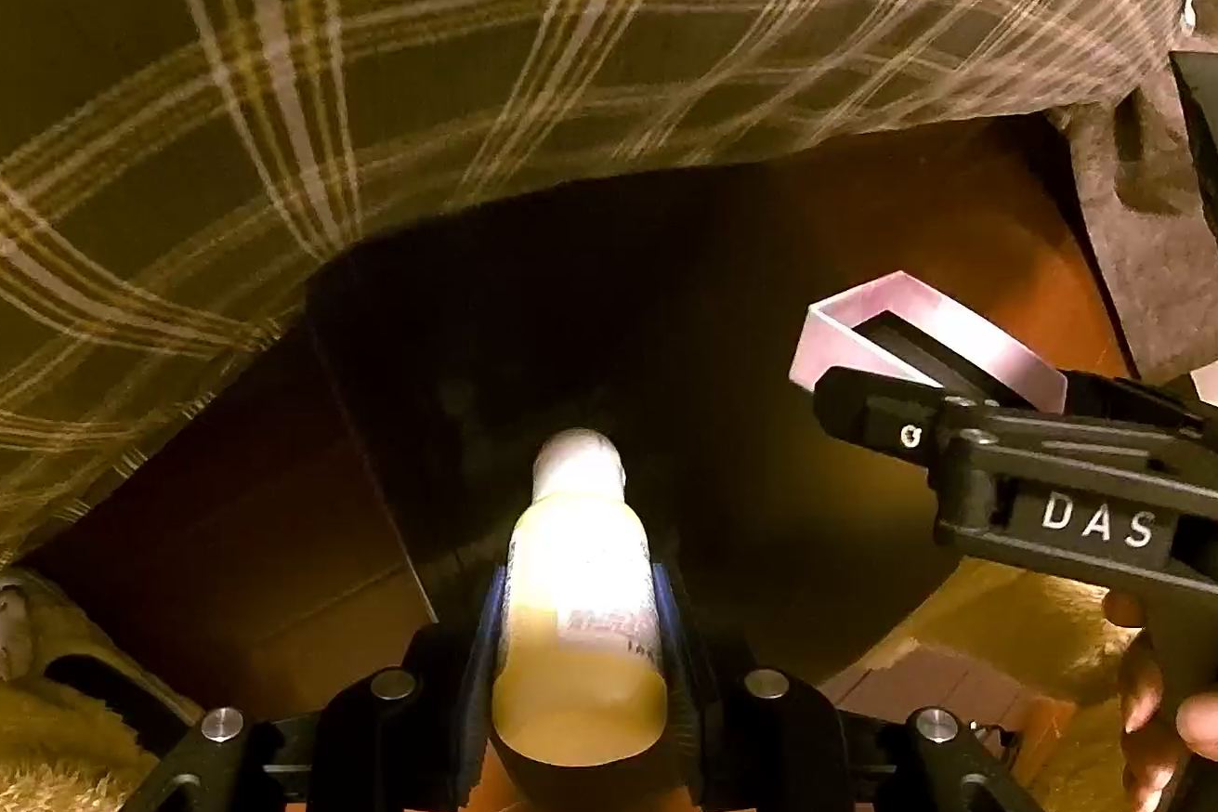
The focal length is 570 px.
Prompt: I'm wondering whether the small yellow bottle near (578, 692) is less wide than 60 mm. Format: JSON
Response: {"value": true}

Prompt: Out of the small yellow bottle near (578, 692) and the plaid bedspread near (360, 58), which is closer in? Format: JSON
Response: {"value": "plaid bedspread"}

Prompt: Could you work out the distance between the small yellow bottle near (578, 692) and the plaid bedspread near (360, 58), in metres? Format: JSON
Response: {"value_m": 0.096}

